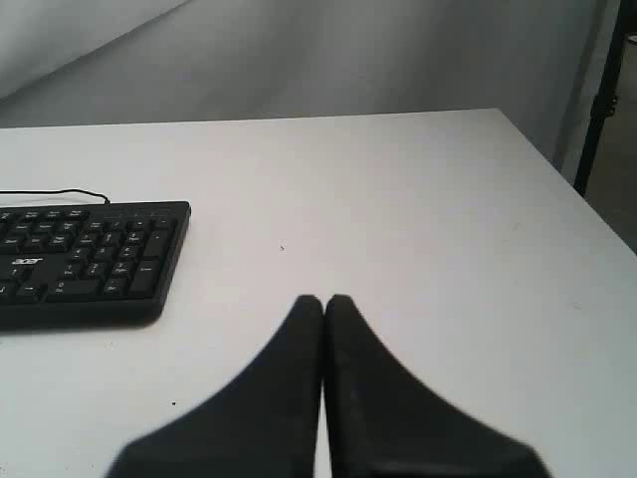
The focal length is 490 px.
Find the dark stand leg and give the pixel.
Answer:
[601, 97]
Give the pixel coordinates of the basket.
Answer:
Not visible
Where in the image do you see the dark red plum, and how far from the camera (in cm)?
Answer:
Not found
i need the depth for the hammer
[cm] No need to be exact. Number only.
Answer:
Not visible
